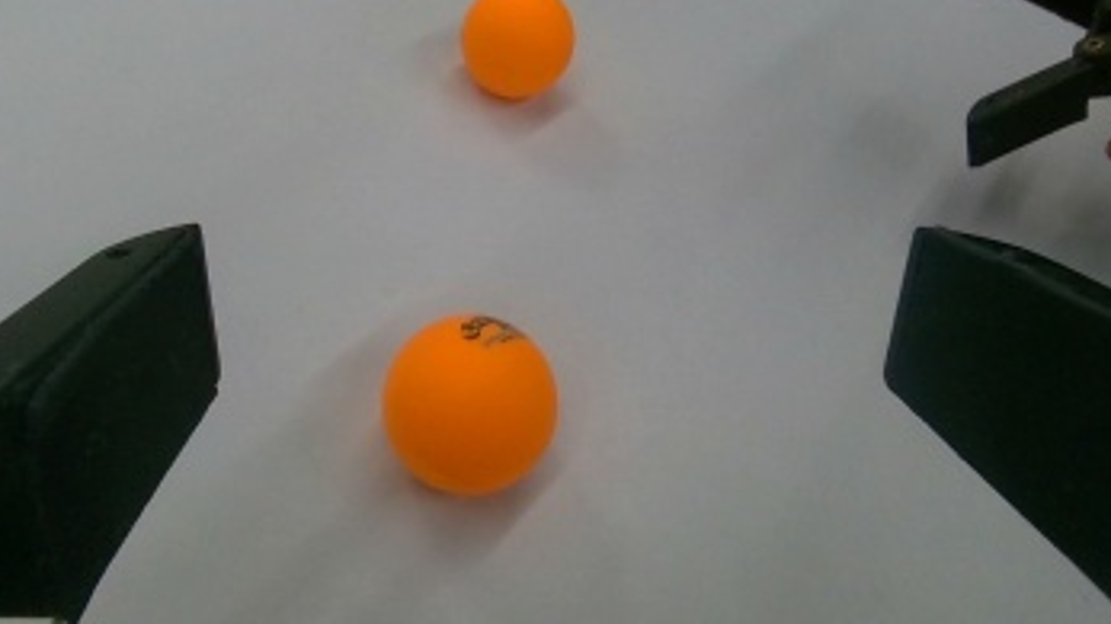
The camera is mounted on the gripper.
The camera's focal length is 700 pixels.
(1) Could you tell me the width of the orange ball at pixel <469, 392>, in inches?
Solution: 1.5 in
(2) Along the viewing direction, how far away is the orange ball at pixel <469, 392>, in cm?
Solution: 14.5 cm
